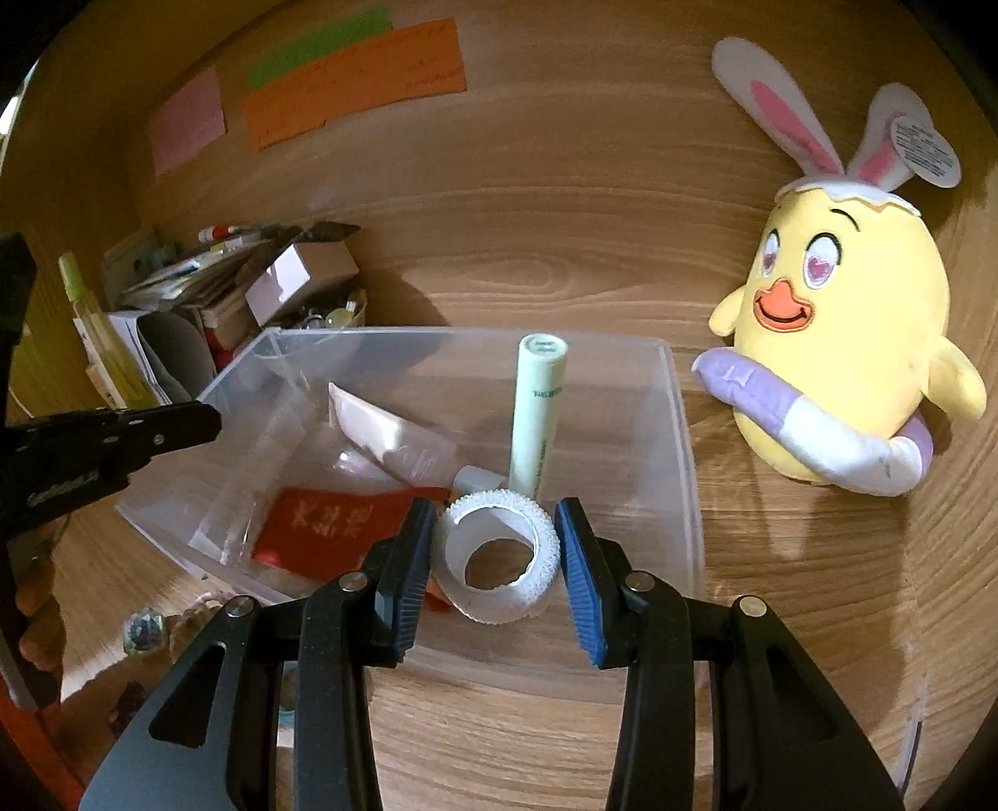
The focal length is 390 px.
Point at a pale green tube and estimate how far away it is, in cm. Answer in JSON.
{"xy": [542, 353], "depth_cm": 10.7}
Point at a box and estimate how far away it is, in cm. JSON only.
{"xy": [306, 269], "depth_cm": 24.4}
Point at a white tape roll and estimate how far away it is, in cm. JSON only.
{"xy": [476, 519], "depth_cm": 11.5}
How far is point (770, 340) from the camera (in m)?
0.154
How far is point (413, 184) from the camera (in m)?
0.253
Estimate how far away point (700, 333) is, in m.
0.276
